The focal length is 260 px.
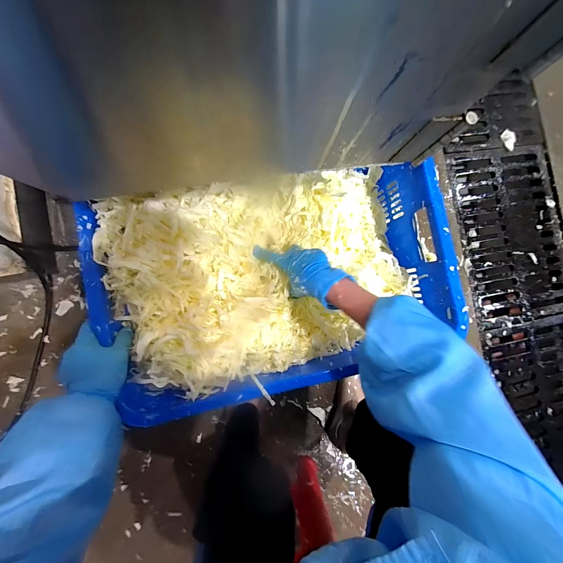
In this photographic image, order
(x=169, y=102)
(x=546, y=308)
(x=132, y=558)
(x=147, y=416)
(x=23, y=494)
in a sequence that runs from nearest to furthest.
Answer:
(x=23, y=494)
(x=147, y=416)
(x=169, y=102)
(x=132, y=558)
(x=546, y=308)

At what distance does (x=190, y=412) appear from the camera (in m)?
0.382

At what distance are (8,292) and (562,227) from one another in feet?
5.581

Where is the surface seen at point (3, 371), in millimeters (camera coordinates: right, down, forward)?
(-712, 229, 660)

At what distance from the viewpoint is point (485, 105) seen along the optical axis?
35.18 inches

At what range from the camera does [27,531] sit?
0.777 feet

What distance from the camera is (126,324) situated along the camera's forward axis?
1.383 feet

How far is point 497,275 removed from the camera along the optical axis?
35.08 inches

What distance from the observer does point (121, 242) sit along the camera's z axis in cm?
38.6

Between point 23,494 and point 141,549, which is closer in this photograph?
point 23,494

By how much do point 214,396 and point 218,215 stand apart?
0.951ft

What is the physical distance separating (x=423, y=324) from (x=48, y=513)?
1.434 feet

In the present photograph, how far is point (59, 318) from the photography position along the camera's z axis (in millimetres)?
688

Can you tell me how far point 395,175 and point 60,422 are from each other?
2.170ft

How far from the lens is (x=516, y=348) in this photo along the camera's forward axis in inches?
33.61

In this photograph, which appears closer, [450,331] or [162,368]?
[450,331]

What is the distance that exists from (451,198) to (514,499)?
88.0 centimetres

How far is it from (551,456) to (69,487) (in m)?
1.318

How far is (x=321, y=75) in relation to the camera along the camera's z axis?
1.974 ft

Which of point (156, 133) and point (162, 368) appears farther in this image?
point (156, 133)

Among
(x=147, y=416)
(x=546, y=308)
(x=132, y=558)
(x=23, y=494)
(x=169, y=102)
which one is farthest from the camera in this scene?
(x=546, y=308)

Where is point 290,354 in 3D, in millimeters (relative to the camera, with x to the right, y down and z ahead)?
(16, 128, 454)

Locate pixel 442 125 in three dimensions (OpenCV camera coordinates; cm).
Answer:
(15.9, -15.4, 25.5)
